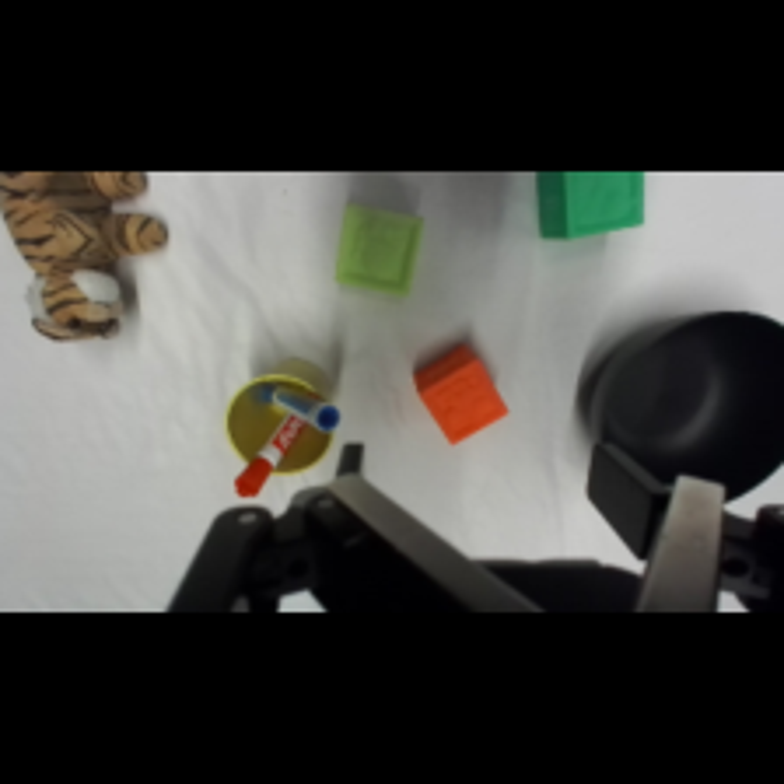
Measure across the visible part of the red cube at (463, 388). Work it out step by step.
True size ≈ 5.4 cm
Edge pixels: (429, 408), (487, 375)
Apparent size = √((487 − 429)² + (408 − 375)²) = 67 px
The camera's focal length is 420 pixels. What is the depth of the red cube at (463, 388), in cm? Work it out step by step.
Distance = focal length × true size ÷ apparent size = 420 × 5.4 ÷ 67 = 33.9 cm
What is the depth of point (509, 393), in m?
0.400
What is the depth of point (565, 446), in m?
0.423
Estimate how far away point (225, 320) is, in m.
0.362
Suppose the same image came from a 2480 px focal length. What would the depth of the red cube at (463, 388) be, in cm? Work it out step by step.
Distance = focal length × true size ÷ apparent size = 2480 × 5.4 ÷ 67 = 199.9 cm
